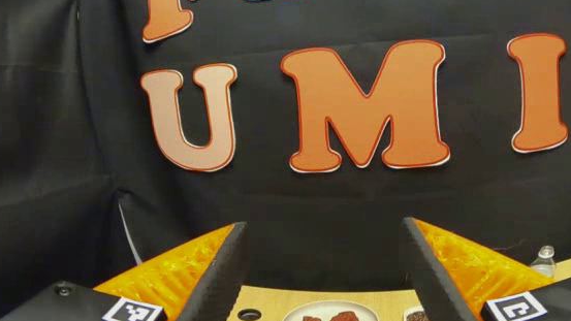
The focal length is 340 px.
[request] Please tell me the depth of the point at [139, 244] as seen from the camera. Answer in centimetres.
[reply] 111 centimetres.
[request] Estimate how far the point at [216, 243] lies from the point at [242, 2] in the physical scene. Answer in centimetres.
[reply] 77 centimetres.
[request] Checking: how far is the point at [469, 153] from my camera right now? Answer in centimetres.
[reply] 65 centimetres.
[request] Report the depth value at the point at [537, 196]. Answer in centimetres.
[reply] 60 centimetres.
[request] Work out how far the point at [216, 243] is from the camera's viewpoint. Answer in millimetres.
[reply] 138 millimetres.
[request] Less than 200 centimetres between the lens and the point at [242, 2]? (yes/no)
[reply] Yes.
